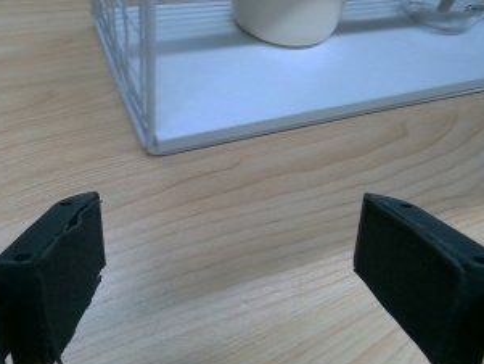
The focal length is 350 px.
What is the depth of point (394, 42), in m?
0.285
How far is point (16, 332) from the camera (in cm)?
6.6
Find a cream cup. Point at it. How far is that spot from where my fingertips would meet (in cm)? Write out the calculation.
Where the fingertips would meet: pixel (224, 216), depth ≈ 11.4 cm
Cream cup: pixel (288, 19), depth ≈ 24.4 cm
Ahead = object depth − fingertip depth = 24.4 − 11.4 = 13.0 cm
Right of the fingertips ≈ 5.6 cm
Down from the fingertips ≈ -12.9 cm
Distance = √(ahead² + right² + down²) = √(13.0² + 5.6² + (-12.9)²) = 19.2 cm
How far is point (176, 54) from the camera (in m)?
0.245
